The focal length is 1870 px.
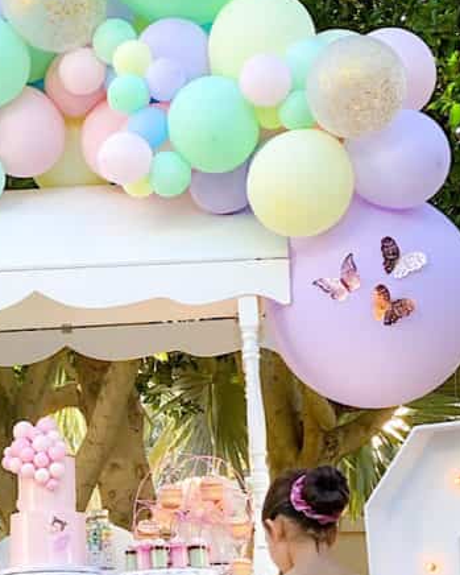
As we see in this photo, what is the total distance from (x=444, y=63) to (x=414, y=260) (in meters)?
2.09

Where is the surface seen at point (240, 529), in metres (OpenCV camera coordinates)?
(0.04, 0.80, 6.19)

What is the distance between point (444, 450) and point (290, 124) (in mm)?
1319

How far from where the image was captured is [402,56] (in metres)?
6.13

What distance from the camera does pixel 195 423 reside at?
38.3 feet

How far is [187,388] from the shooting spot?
10.8 m

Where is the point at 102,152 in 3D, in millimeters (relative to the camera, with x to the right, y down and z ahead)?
(-409, -431, 6002)

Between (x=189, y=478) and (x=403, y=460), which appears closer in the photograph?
(x=403, y=460)

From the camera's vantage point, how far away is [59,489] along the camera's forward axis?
19.2 ft

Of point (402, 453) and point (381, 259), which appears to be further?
point (381, 259)

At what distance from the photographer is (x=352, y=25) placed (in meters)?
8.41

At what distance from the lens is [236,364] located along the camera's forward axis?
399 inches

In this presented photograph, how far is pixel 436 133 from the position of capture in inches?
238

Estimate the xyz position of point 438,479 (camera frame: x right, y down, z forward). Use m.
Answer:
(0.57, 0.52, 5.11)

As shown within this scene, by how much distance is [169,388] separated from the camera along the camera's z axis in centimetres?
1080

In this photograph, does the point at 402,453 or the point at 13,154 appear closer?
the point at 402,453

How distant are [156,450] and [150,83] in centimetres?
787

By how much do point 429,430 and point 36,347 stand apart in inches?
102

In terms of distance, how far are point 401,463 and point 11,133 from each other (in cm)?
188

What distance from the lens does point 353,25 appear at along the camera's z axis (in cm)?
841

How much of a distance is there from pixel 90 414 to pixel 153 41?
148 inches
